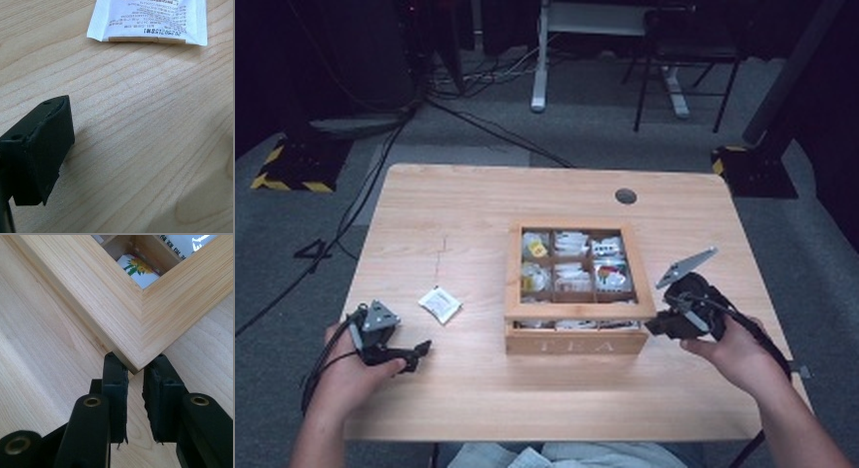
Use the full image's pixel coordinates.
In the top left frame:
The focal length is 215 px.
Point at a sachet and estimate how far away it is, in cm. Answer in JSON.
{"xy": [148, 18], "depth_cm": 12.5}
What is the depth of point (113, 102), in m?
0.110
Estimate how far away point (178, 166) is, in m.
0.097
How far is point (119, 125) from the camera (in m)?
0.105
